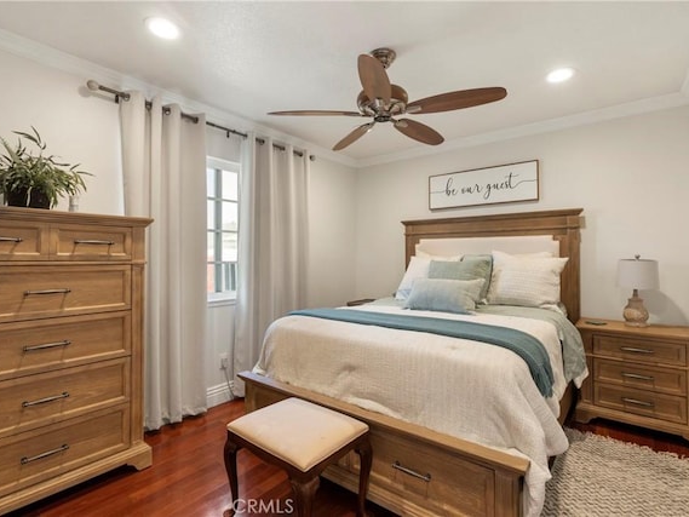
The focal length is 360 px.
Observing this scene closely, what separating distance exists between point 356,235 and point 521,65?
8.80ft

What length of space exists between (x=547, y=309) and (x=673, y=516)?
1.32 meters

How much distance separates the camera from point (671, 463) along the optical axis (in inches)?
82.0

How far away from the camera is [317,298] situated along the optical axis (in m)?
4.07

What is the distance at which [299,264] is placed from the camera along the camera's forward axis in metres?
3.76

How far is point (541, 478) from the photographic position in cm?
137

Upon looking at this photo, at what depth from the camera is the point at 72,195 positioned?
6.94ft

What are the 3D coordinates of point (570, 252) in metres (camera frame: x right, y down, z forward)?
(1.97, -0.05, 3.10)

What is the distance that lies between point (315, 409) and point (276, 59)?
6.84 feet

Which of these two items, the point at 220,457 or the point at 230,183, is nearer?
the point at 220,457

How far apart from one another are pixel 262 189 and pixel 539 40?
2390 millimetres

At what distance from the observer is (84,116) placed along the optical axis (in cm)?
237

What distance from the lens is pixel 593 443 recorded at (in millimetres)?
2328

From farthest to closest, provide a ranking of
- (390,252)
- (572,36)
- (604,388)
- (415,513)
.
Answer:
1. (390,252)
2. (604,388)
3. (572,36)
4. (415,513)

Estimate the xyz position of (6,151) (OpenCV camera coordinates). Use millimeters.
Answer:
(-1913, -604, 2073)

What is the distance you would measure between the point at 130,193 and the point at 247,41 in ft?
4.15

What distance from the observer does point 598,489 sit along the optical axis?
1.86 metres

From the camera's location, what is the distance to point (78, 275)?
1.92m

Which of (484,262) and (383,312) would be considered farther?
(484,262)

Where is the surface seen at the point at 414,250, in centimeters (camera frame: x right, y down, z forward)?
(79, -10, 402)

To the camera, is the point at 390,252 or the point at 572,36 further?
the point at 390,252

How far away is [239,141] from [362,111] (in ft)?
5.23

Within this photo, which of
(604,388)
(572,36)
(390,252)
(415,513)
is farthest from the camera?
(390,252)
